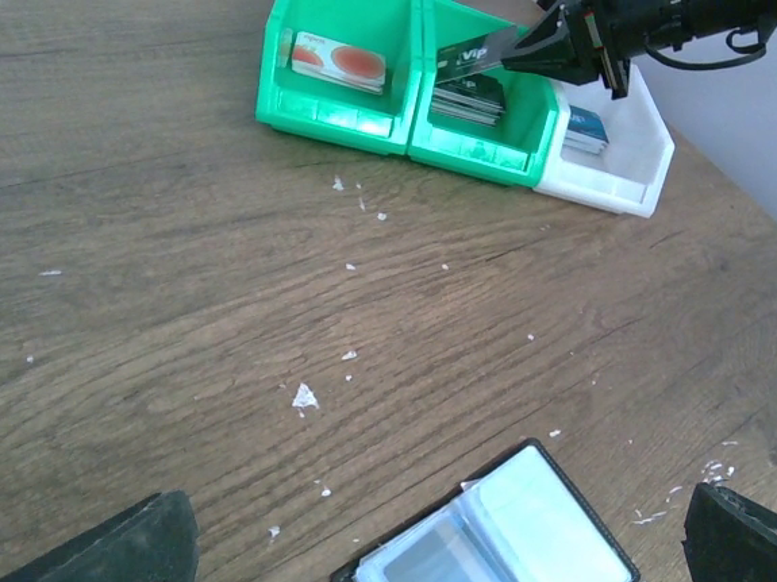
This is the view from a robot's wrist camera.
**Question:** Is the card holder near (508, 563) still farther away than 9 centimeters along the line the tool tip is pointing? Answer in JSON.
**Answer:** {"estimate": true}

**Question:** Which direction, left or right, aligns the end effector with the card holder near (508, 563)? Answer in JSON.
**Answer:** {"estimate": "right"}

